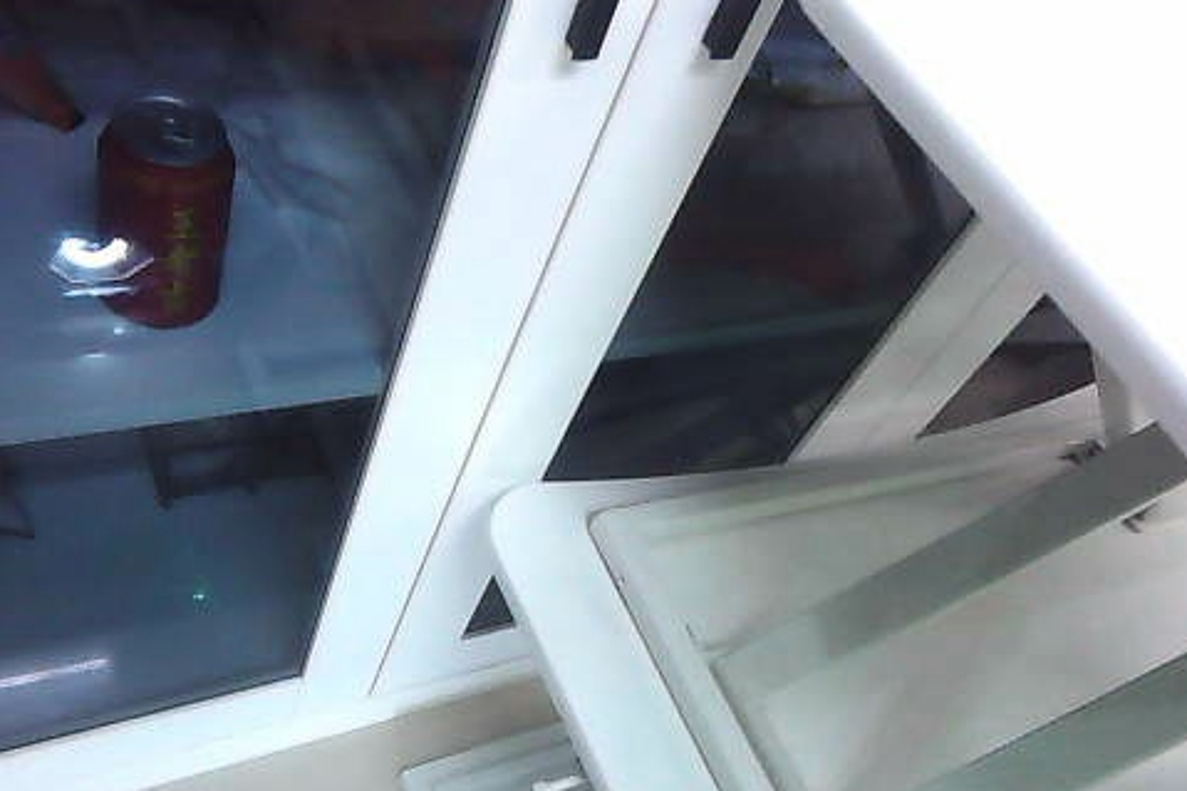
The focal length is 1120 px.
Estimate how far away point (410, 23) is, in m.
0.483
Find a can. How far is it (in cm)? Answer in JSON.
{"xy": [167, 212], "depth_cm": 56.5}
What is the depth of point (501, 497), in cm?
75.7
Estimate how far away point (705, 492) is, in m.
0.774
